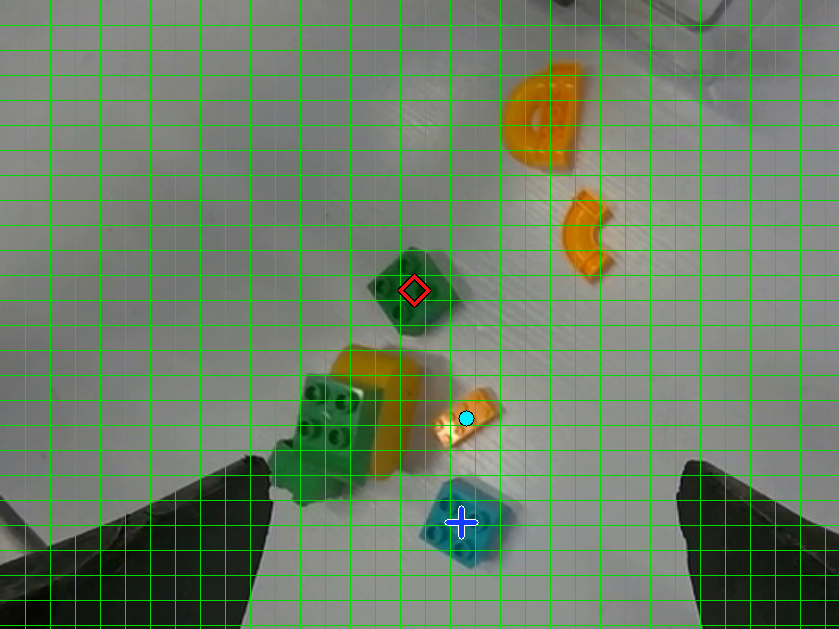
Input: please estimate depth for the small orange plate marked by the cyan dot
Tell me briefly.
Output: The camera is 35 cm from the small orange plate marked by the cyan dot.
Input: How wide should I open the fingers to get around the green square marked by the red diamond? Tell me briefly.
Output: I'd put it at 4 cm.
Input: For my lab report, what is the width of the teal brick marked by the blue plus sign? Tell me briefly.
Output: 4 cm
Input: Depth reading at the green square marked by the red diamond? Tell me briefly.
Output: The green square marked by the red diamond sits about 35 cm away.
